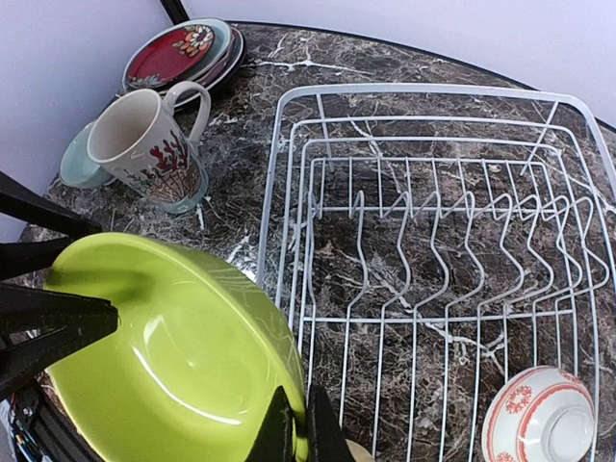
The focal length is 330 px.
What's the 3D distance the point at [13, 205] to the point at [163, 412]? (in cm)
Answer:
11.2 cm
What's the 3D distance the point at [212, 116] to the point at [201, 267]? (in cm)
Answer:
41.9 cm
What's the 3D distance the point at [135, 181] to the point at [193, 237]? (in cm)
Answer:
10.1 cm
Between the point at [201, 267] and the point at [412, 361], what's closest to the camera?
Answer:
the point at [201, 267]
